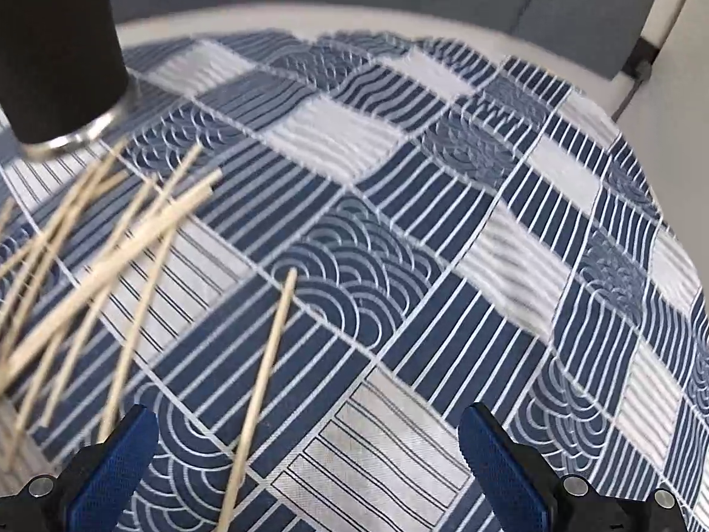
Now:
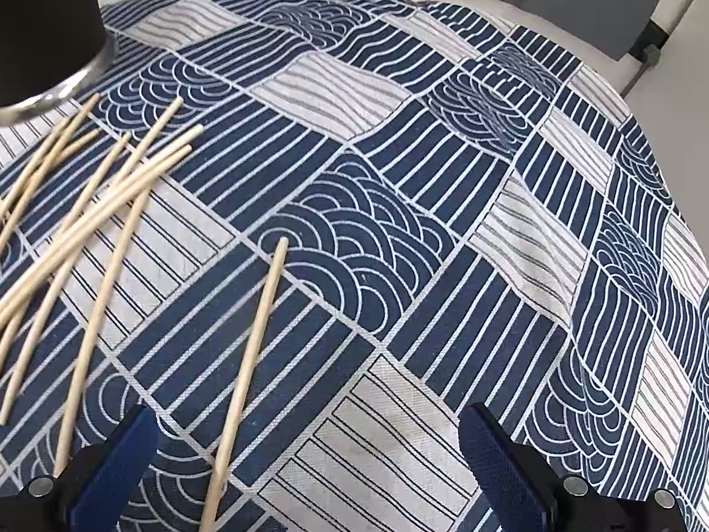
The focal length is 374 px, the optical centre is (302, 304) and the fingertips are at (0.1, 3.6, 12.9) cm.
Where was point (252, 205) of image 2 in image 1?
[266, 241]
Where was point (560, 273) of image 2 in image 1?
[542, 292]
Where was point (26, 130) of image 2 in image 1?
[59, 168]
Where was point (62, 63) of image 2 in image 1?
[89, 106]
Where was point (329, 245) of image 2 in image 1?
[332, 274]
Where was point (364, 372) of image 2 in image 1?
[362, 380]
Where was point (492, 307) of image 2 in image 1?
[476, 324]
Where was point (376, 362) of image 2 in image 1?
[372, 372]
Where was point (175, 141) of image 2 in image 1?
[197, 183]
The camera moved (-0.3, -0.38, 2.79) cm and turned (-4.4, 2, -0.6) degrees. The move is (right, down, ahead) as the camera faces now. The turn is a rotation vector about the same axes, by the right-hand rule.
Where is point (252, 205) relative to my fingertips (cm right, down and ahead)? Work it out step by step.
Same point in image 1: (266, 241)
Lens distortion: small
With the camera's turn undone = (266, 241) rotated by (4.4, -2, 0.6) degrees = (253, 210)
Shift in y = 210 - 205 = 5 px, too small to triangulate
Depth: about 16.5 cm
Right of the camera: about -2.3 cm
Down from the camera: about -4.5 cm
Offset = (right, down, depth) - fingertips = (-2.3, -4.5, 16.5) - (0.1, 3.6, 12.9) = (-2.4, -8.1, 3.6) cm
Would the fingertips close on that exact spot? no
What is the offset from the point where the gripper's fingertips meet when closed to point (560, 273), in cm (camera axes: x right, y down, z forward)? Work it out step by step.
Same point in image 1: (542, 292)
Lens distortion: too large to triangulate
Depth: about 17.2 cm
Right of the camera: about 14.4 cm
Down from the camera: about -1.7 cm
Offset = (right, down, depth) - fingertips = (14.4, -1.7, 17.2) - (0.1, 3.6, 12.9) = (14.3, -5.3, 4.3) cm
Would the fingertips close on that exact spot? no
